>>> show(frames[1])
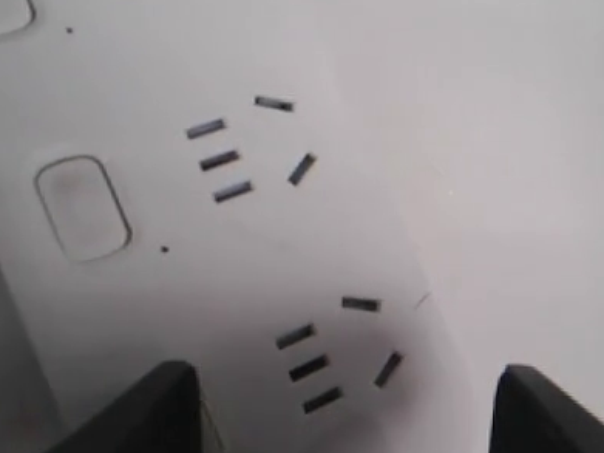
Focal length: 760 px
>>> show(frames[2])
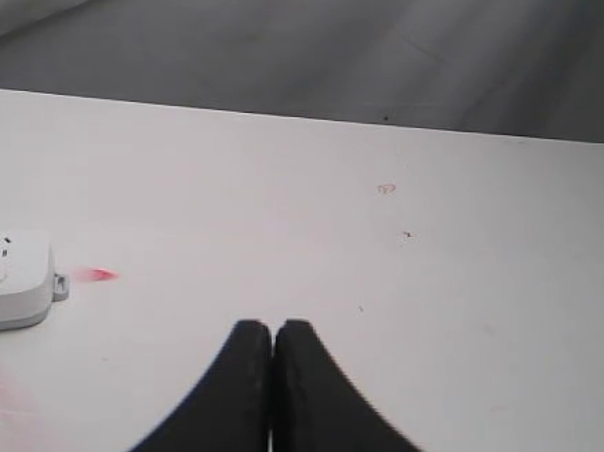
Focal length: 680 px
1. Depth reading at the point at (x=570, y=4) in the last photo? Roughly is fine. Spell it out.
eight hundred eighty-four millimetres
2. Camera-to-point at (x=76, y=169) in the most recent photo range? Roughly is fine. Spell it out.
five hundred sixty-nine millimetres
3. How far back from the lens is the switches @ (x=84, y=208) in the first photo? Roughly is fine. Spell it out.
one hundred thirty-four millimetres
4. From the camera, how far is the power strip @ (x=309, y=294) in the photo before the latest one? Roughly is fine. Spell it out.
one hundred forty-three millimetres
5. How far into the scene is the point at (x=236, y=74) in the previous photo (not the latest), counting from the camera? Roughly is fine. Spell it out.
one hundred forty-seven millimetres
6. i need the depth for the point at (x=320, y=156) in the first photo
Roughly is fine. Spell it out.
one hundred forty-nine millimetres
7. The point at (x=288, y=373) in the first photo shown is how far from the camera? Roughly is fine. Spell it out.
one hundred thirty-nine millimetres
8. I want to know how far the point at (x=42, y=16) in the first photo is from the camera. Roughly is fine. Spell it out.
one hundred thirty-eight millimetres
